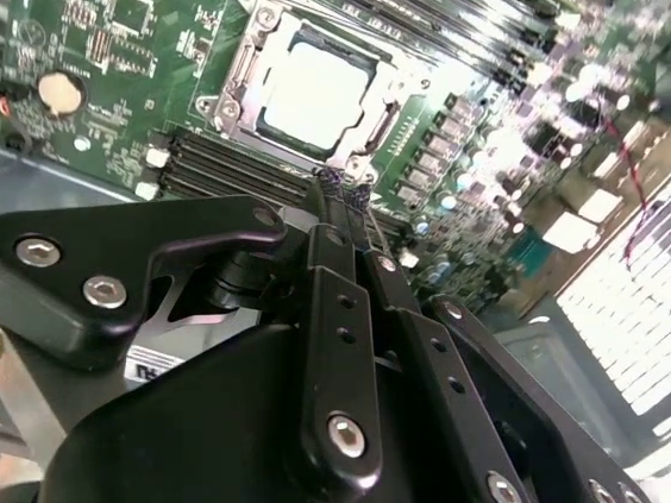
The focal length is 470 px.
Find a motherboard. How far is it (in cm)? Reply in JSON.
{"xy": [457, 81], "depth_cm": 23.0}
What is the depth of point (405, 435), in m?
0.077
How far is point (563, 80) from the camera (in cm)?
22.8
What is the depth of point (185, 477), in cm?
5.6
